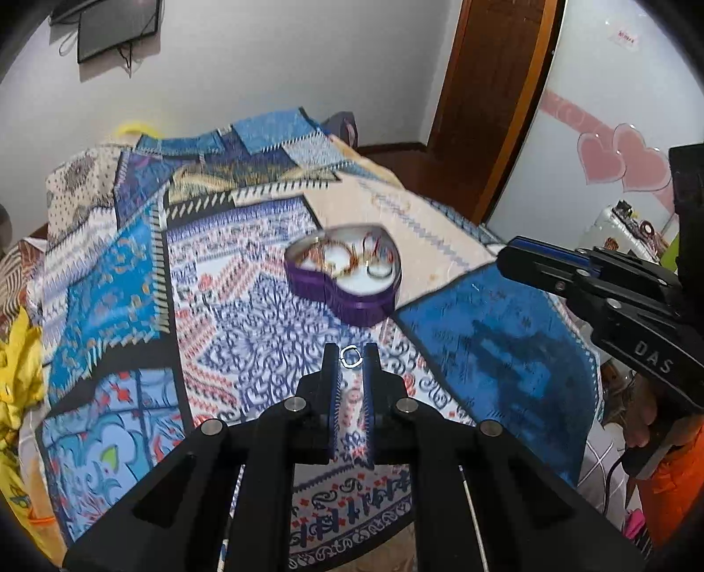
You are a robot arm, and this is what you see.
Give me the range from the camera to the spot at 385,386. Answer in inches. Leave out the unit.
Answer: 3.6
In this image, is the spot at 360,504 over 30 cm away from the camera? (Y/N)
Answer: N
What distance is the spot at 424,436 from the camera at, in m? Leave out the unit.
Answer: 0.066
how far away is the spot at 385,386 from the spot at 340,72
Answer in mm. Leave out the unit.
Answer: 1701
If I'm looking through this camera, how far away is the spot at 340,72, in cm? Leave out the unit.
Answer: 121.8
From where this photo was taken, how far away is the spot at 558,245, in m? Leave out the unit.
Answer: 0.917
